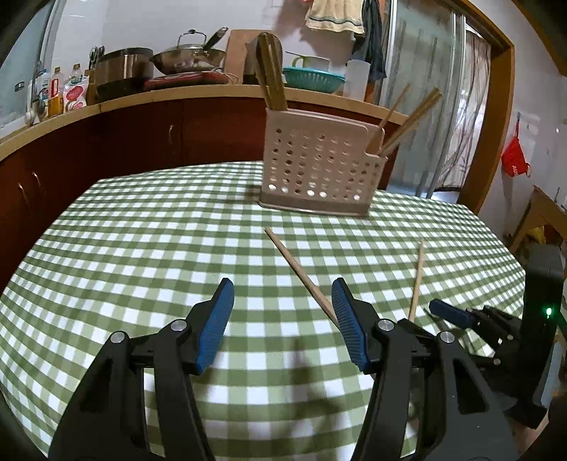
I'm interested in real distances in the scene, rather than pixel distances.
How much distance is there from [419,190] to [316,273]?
173.4 cm

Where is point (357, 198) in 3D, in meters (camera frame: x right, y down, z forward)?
(0.114, -0.047, 0.324)

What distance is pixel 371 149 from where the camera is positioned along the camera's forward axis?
31.7 cm

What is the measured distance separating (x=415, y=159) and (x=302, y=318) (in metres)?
1.770

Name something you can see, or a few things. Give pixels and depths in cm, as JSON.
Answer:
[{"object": "checked cloth", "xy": [142, 241], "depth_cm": 23.2}, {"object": "caddy", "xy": [319, 167], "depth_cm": 29.1}]

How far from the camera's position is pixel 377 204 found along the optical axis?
1.284ft

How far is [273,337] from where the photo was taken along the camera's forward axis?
0.162 meters

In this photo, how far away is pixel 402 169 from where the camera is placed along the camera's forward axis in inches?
60.07

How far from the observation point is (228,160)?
65.7 cm

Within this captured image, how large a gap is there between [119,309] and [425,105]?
1.325ft

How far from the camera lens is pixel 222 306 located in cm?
10.4

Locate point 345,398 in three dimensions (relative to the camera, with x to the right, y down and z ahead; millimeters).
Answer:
(46, 126, 121)

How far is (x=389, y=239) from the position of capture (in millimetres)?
298

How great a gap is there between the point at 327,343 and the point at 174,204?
288 millimetres

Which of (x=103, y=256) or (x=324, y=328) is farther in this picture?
(x=103, y=256)

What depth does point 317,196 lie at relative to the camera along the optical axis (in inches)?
12.39

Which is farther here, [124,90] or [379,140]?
[124,90]

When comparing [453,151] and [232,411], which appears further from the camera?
[453,151]
